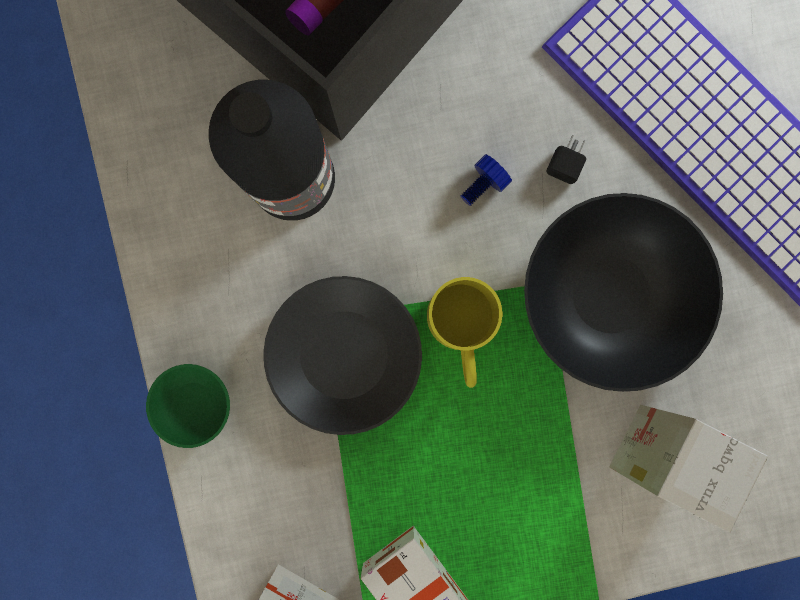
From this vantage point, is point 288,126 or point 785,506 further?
point 785,506

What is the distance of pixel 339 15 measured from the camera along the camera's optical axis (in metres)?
1.10

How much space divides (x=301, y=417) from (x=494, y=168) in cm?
31.1

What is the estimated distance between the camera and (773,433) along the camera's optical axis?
1.09 metres

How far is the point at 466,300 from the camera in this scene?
1.09 metres

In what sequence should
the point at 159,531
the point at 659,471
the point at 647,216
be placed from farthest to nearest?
the point at 159,531 → the point at 647,216 → the point at 659,471

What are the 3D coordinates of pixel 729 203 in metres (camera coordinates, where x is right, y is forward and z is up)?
(0.331, 1.081, 0.097)

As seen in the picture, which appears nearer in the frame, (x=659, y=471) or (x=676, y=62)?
(x=659, y=471)

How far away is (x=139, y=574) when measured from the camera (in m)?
1.94

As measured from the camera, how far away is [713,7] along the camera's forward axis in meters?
1.11

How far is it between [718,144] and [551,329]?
25.3 cm

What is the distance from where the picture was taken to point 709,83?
1.09m

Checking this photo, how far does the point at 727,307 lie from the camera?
43.05 inches

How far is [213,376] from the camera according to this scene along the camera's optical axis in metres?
1.07

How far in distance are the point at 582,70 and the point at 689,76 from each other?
108 mm

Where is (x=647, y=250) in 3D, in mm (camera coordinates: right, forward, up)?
(249, 1083, 50)

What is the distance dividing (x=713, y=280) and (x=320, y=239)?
0.39 meters
